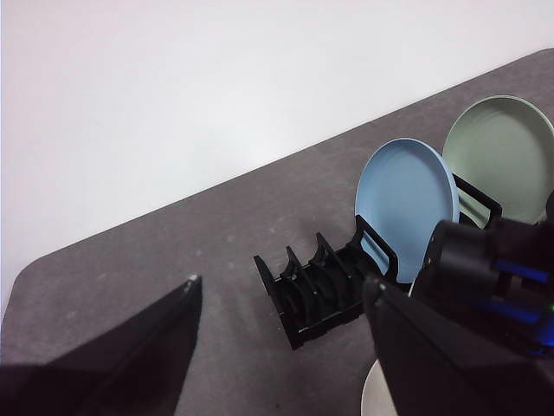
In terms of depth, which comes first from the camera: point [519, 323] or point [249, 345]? point [519, 323]
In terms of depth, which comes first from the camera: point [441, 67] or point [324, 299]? point [324, 299]
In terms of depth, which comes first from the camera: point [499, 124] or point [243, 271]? point [499, 124]
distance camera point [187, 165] 0.860 m
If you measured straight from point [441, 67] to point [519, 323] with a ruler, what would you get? 0.870 m
